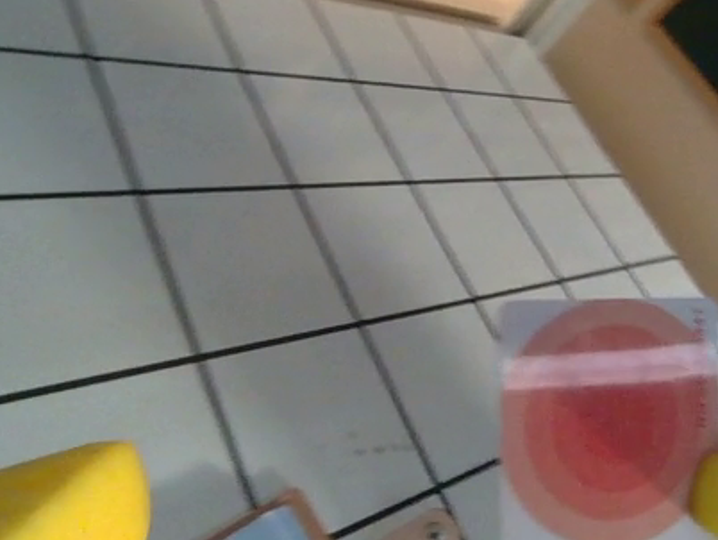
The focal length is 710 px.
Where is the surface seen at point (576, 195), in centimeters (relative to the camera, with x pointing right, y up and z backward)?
(19.8, 6.7, -62.6)

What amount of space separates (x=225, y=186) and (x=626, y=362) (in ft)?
1.026

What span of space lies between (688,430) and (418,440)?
248mm

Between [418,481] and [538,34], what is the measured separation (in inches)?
23.56

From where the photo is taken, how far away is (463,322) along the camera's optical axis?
1.500 feet

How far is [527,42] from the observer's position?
80.4 centimetres

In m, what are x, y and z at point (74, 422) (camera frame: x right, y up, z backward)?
(-0.117, -0.062, -0.308)

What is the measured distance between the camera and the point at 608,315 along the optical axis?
0.149 m

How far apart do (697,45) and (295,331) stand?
0.540 metres

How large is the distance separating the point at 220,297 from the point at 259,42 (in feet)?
0.748

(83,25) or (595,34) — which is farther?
(595,34)

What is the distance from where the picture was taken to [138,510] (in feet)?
0.322

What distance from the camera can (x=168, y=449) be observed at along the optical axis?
1.054 feet

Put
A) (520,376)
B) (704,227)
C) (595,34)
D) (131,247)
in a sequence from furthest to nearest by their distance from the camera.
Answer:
(595,34)
(704,227)
(131,247)
(520,376)

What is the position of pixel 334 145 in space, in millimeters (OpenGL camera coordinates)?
(-16, 87, -493)

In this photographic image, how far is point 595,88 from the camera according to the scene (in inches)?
30.00

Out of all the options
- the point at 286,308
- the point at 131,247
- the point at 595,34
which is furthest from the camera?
the point at 595,34

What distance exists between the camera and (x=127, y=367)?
0.333 m

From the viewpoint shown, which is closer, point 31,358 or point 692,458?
point 692,458

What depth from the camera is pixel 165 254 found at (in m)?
0.376

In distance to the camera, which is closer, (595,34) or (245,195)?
(245,195)

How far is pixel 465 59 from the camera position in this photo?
66.4cm
